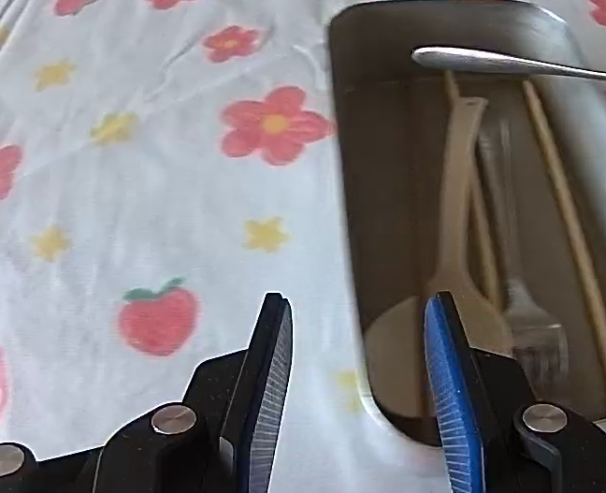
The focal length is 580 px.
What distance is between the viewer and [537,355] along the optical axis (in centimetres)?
20.2

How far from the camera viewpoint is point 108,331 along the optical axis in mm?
238

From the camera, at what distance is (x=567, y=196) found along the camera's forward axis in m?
0.252

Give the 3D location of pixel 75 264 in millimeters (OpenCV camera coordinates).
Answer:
(-107, 11, 257)

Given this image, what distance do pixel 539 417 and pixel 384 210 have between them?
0.187 meters

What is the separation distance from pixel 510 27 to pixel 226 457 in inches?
10.40

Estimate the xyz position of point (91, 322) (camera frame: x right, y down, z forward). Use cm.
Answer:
(-9.3, 3.5, 24.1)

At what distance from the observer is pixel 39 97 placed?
0.320m

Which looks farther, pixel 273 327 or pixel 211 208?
pixel 211 208

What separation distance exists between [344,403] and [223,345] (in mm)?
54

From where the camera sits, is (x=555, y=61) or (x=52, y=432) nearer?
(x=52, y=432)

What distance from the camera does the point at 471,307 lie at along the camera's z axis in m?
0.221

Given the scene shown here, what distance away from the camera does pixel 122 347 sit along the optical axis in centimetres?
23.4

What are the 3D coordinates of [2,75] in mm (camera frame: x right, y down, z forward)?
(-204, -106, 336)

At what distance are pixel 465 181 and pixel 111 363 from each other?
0.177 metres

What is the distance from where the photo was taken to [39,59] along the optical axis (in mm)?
341

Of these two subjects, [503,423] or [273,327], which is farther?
[273,327]

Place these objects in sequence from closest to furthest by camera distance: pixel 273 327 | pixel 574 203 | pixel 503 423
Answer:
pixel 503 423, pixel 273 327, pixel 574 203

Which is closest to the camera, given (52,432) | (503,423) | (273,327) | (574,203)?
(503,423)

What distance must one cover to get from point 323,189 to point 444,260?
6.8 centimetres

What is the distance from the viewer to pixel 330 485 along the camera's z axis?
7.88 inches

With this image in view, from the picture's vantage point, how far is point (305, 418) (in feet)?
0.703

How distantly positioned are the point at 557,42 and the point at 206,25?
21.4 cm
